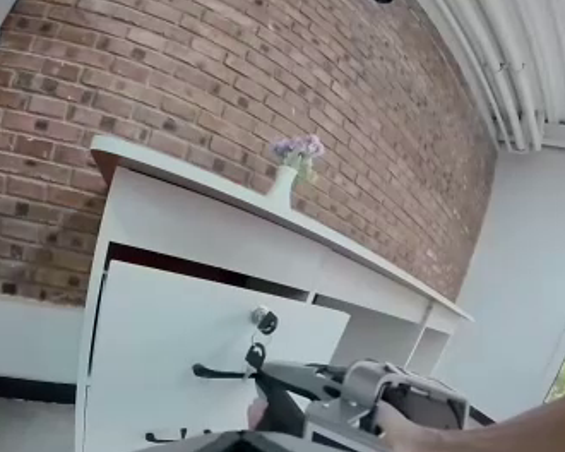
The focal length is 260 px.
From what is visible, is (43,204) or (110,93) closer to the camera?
(43,204)

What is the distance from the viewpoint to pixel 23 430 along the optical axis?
0.351 metres

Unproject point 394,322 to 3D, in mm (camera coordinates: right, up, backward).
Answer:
(373, -293, -780)

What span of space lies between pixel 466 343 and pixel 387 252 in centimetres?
167.8

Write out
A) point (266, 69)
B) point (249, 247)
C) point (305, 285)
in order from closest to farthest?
1. point (249, 247)
2. point (305, 285)
3. point (266, 69)

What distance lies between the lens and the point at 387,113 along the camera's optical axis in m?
1.347

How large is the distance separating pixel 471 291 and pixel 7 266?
3299 mm

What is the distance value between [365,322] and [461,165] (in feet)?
5.801

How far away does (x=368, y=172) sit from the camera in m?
1.302

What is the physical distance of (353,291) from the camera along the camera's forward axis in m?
0.495

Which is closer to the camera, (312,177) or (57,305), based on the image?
(57,305)

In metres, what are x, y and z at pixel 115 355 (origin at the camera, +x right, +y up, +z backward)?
(-0.198, -0.144, -0.239)

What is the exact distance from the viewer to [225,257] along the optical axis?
32.0 centimetres

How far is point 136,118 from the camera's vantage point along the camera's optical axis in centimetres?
70.6

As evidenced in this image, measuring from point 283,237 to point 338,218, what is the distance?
886mm

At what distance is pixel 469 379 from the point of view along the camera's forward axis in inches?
77.75

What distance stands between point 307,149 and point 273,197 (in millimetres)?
175

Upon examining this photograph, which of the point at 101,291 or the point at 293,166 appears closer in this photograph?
the point at 101,291

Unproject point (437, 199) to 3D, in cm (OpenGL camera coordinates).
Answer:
(106.7, 22.7, -176.5)

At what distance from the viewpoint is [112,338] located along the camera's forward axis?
0.237m

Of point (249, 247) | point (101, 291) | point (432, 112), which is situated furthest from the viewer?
point (432, 112)

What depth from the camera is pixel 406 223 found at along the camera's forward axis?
1.567 meters

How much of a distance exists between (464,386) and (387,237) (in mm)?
1908
